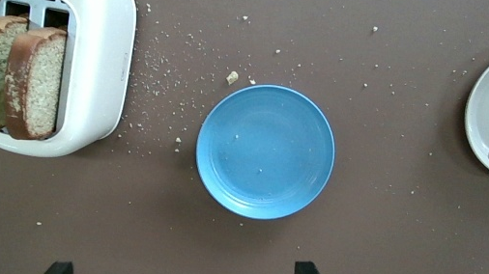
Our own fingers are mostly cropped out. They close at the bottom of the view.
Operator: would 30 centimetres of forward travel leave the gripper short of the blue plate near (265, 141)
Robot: yes
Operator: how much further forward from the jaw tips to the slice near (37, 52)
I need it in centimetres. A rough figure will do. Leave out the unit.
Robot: 18
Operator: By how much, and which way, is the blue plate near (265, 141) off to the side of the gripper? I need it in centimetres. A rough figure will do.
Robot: 9 right
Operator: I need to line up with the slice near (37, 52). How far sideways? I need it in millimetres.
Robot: 143 left
